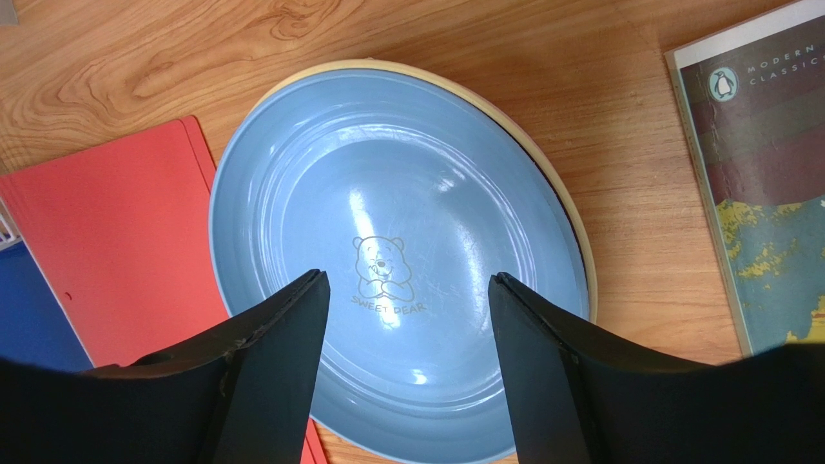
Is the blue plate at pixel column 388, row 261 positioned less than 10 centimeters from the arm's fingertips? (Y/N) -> Y.
